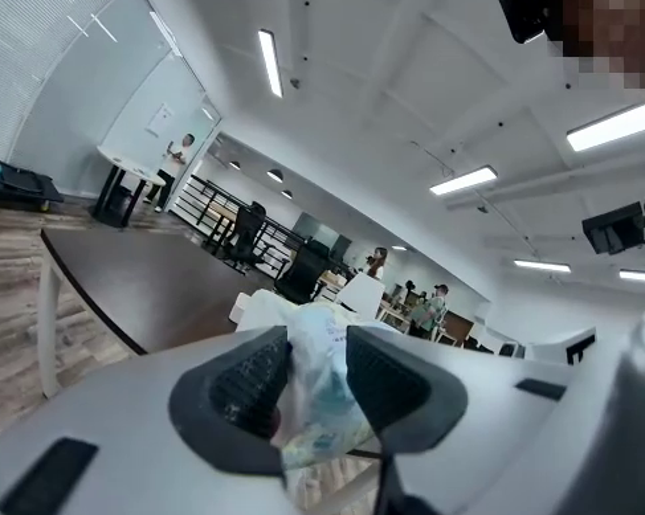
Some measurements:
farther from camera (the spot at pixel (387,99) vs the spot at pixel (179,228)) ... The spot at pixel (179,228).
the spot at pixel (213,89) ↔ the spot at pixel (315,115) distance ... 7.0 ft.
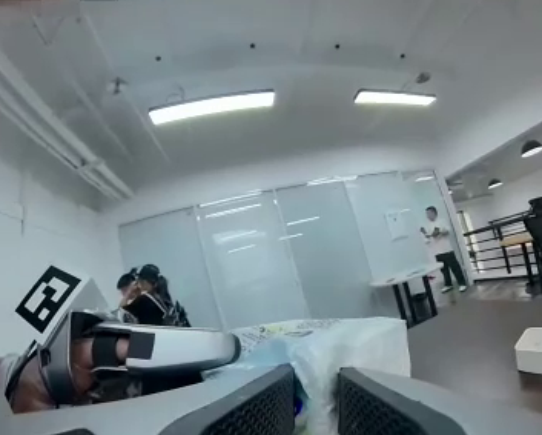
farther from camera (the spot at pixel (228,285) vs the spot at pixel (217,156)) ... The spot at pixel (217,156).
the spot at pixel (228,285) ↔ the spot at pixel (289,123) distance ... 8.3 ft.
